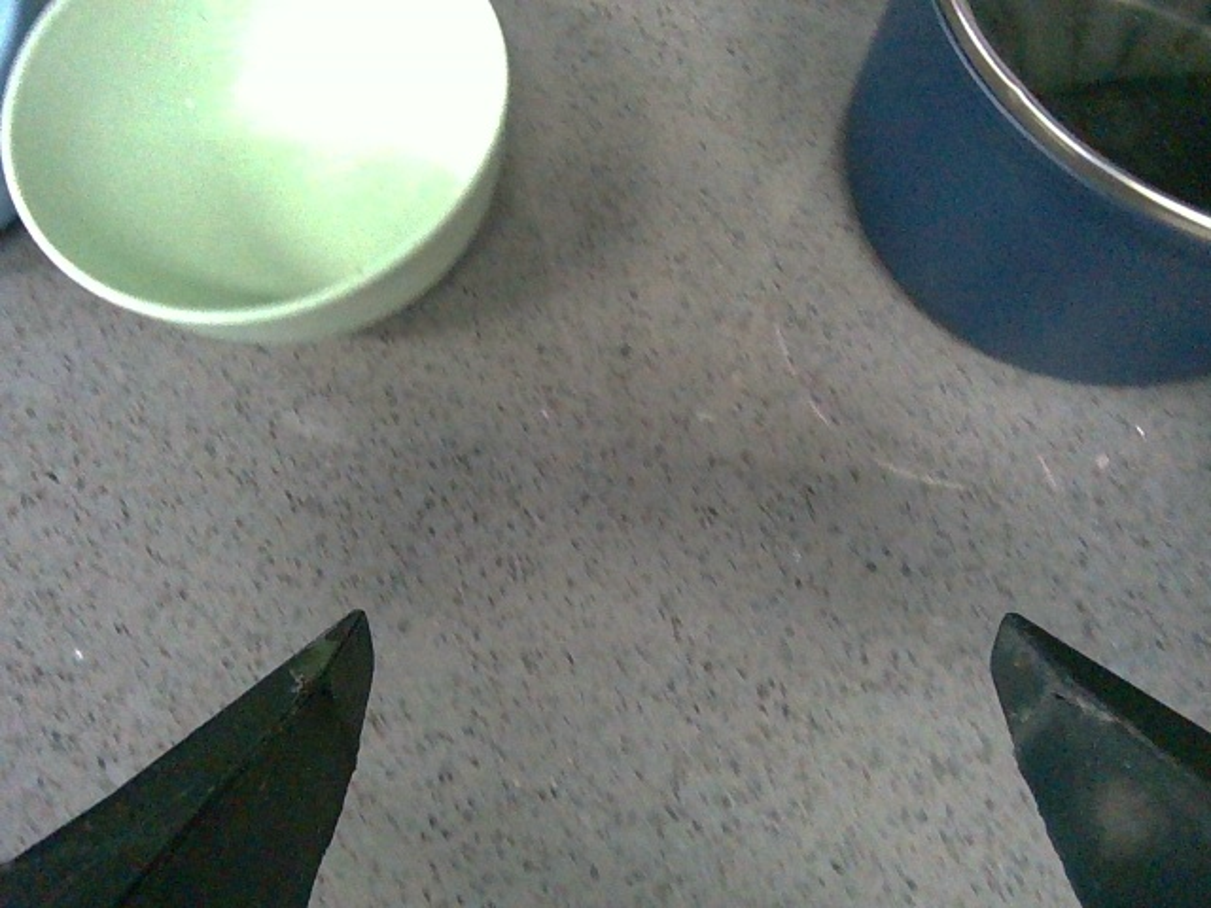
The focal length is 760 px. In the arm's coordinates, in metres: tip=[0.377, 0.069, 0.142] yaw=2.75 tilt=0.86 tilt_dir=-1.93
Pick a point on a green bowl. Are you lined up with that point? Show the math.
Green bowl: at (256, 159)
Going straight down, the gripper lands at: (645, 682)
Error right in the picture ≈ -0.133 m
Error up in the picture ≈ 0.169 m
Picture right, in the arm's axes = (cos(yaw), sin(yaw)) = (cos(2.75), sin(2.75)) = (-0.924, 0.382)
Picture up, in the arm's axes = (-sin(yaw), cos(yaw)) = (-0.382, -0.924)
Move = error right · picture right + error up · picture up = -0.133 · (-0.924, 0.382) + 0.169 · (-0.382, -0.924) = (0.058, -0.207) m
New position = tip + move = (0.377, 0.069) + (0.058, -0.207) = (0.435, -0.138) m
Distance to move = √(0.058² + (-0.207)²) = 0.215 m
Lined up (within 0.02 m)? 0.215 ≥ 0.02, so no
